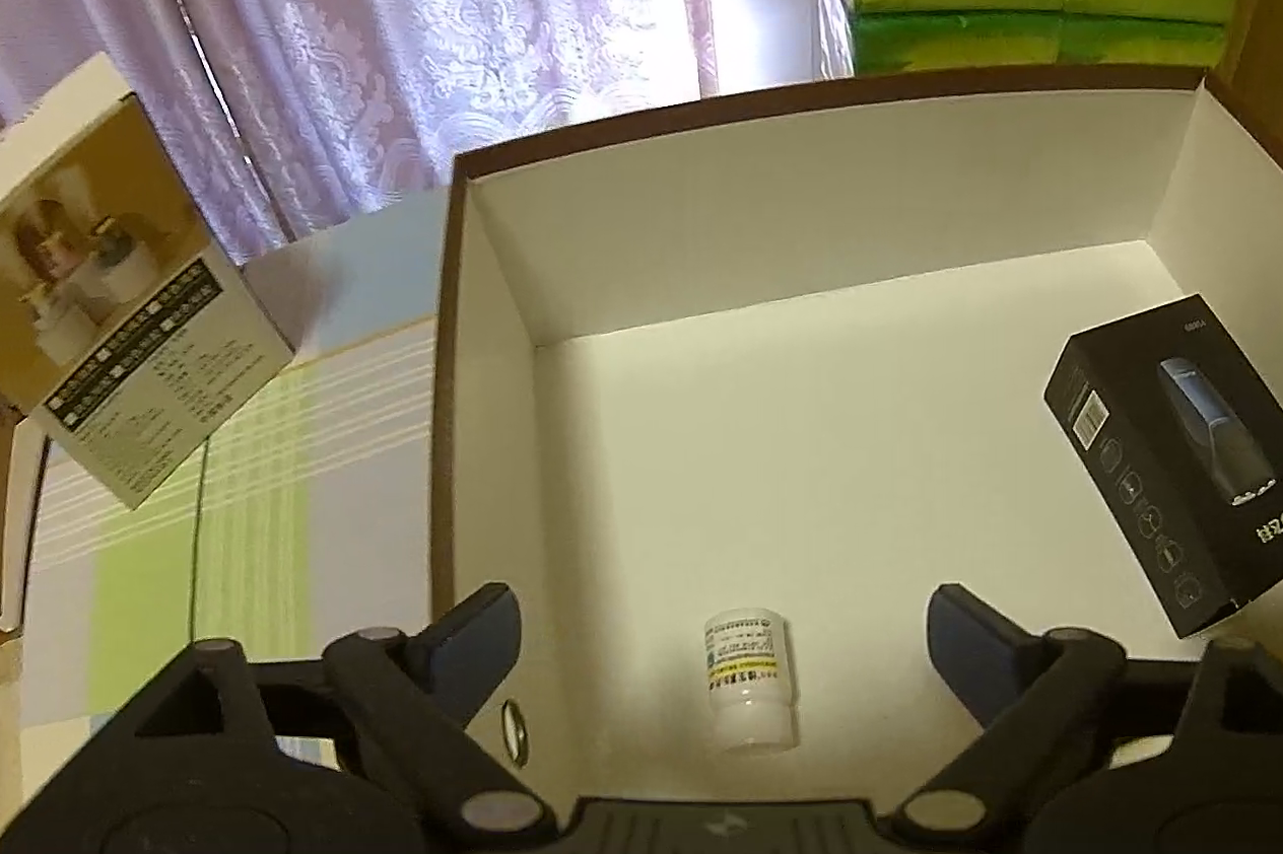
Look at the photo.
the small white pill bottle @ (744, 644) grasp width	28mm
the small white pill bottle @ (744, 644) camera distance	244mm
